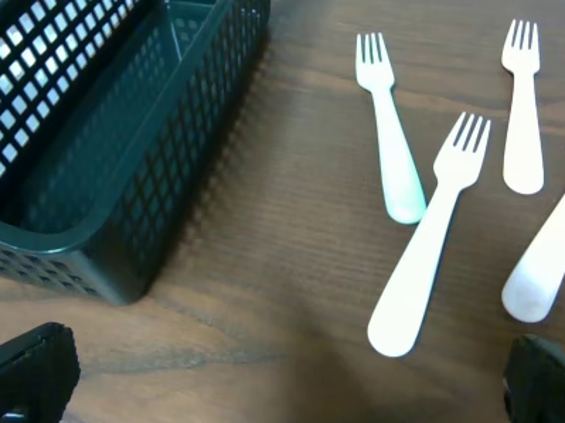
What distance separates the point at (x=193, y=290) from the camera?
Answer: 23.8 centimeters.
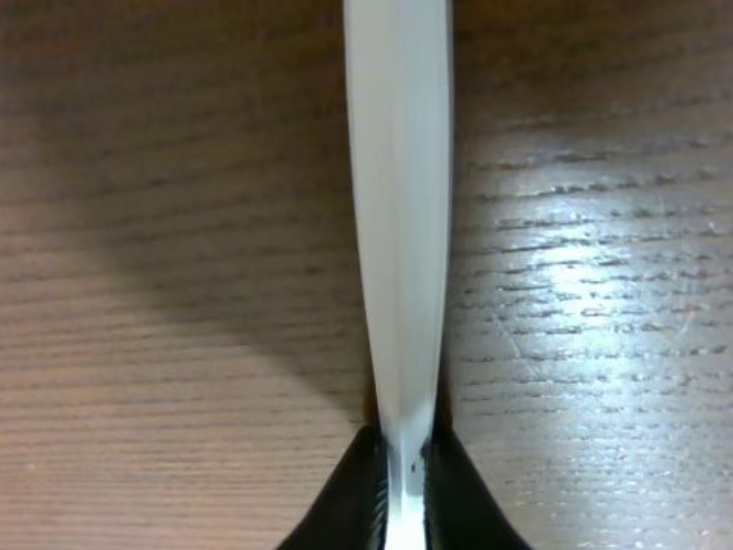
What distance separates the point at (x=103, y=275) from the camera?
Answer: 7.8 centimeters.
